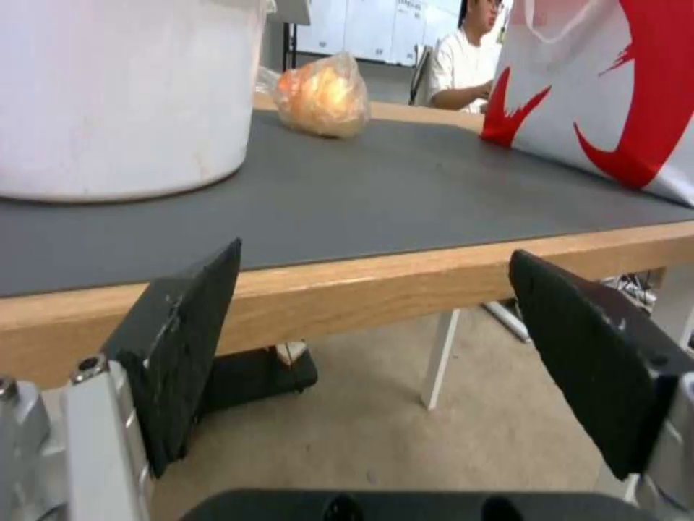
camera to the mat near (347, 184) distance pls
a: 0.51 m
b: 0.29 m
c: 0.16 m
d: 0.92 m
b
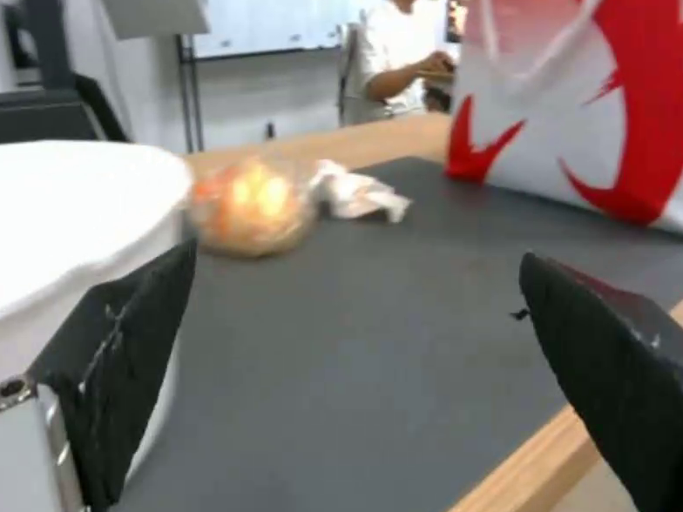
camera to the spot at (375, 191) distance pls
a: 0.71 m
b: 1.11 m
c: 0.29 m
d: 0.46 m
d
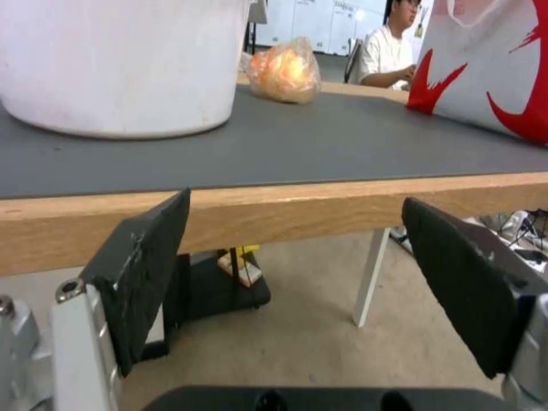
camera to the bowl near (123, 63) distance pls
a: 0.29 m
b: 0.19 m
b
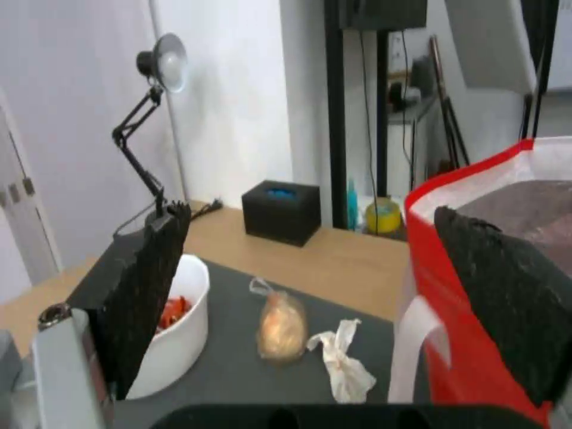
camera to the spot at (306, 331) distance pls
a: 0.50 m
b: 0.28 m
a
